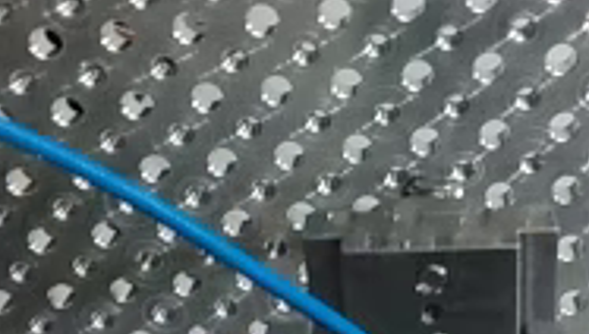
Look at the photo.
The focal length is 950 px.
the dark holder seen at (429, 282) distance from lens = 5.7 in
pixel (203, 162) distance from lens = 11.1 in
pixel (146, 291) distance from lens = 11.9 in
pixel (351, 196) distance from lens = 11.1 in
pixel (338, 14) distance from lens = 10.2 in
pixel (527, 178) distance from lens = 10.7 in
